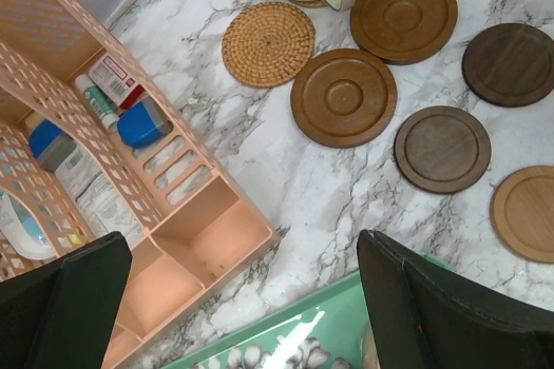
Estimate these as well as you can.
Question: How much jaw opening does the woven coaster @ (269, 41) require? Roughly is fine.
Answer: 11 cm

Question: the depth at the dark coaster @ (513, 64)? Roughly is fine.
Answer: 40 cm

Question: Estimate the distance from the camera to the orange coaster @ (543, 207). Roughly is fine.
Answer: 37 cm

